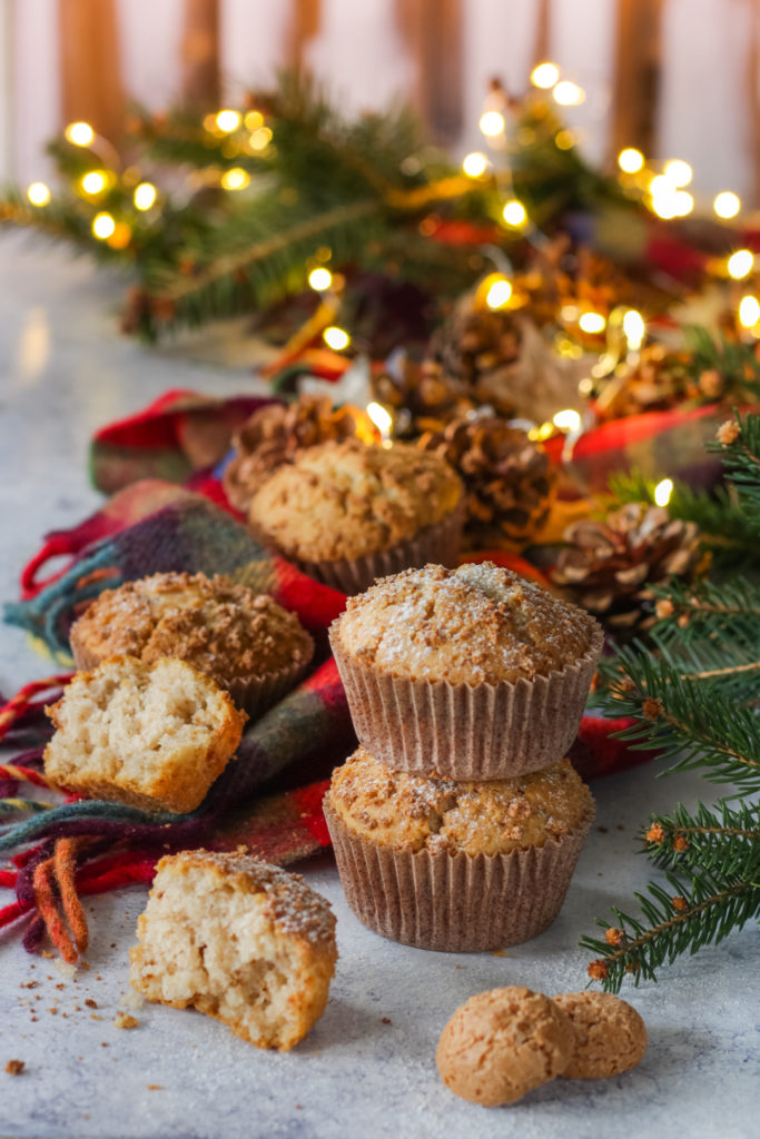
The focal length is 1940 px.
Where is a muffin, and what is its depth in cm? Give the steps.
Location: (455, 852)
Opposite edges: (334, 848), (575, 857)
Size in pixels = sqrt((575 - 334)^2 + (857 - 848)^2) = 241 px
Physical size ≈ 6.4 cm
Distance = focal length * physical size / size in pixels = 1940 * 6.4 / 241 = 51.5 cm
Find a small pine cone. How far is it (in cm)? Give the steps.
Location: (625, 562)
Opposite edges: (571, 590), (694, 525)
Size in pixels = sqrt((694 - 571)^2 + (590 - 525)^2) = 139 px
Physical size ≈ 4.7 cm
Distance = focal length * physical size / size in pixels = 1940 * 4.7 / 139 = 65.6 cm
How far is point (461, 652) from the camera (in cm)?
50.2
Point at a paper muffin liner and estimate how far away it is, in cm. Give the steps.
Location: (456, 890)
Opposite edges: (342, 885), (565, 892)
Size in pixels = sqrt((565 - 342)^2 + (892 - 885)^2) = 223 px
Physical size ≈ 6.0 cm
Distance = focal length * physical size / size in pixels = 1940 * 6.0 / 223 = 52.2 cm
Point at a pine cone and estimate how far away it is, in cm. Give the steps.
Location: (286, 439)
Opposite edges: (223, 476), (359, 408)
Size in pixels = sqrt((359 - 223)^2 + (476 - 408)^2) = 152 px
Physical size ≈ 5.6 cm
Distance = focal length * physical size / size in pixels = 1940 * 5.6 / 152 = 71.5 cm
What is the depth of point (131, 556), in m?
0.645
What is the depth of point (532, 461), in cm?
69.4
